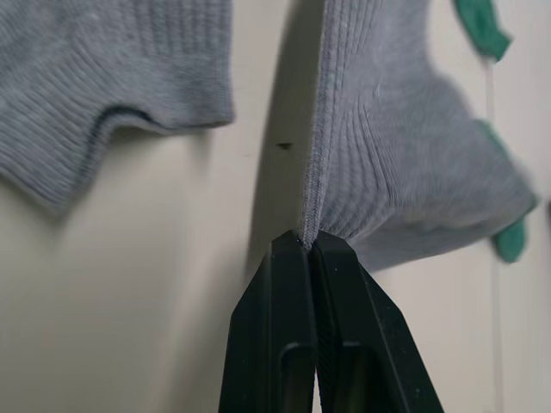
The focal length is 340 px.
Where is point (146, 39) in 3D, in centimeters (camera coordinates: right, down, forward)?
(-3.1, -3.9, 7.9)

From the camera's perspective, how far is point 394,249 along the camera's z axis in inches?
4.91

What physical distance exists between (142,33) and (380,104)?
3.38 inches

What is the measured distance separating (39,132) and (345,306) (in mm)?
69

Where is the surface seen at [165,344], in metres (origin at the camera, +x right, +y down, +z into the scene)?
(-0.027, 0.035, 0.083)

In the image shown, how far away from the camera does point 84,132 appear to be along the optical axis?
71 millimetres

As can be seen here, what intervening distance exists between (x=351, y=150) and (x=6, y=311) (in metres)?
0.098

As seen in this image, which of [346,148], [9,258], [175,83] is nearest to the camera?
[9,258]

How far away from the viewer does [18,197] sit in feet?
0.214

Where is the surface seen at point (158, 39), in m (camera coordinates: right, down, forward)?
(-0.028, -0.040, 0.080)

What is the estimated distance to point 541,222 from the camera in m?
0.357

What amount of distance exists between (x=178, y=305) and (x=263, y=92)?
0.070 metres

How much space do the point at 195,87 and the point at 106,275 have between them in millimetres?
52

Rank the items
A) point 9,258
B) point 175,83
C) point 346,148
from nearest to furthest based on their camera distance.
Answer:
1. point 9,258
2. point 175,83
3. point 346,148

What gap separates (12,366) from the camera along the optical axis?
0.207 feet

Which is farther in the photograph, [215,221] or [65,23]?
[215,221]

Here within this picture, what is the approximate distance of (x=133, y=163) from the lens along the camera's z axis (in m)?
0.081

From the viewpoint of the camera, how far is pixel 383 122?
0.404 ft

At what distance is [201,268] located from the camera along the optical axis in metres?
0.092

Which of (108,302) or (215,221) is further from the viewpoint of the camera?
(215,221)

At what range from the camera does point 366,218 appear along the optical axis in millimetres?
108

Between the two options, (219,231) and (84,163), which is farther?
(219,231)
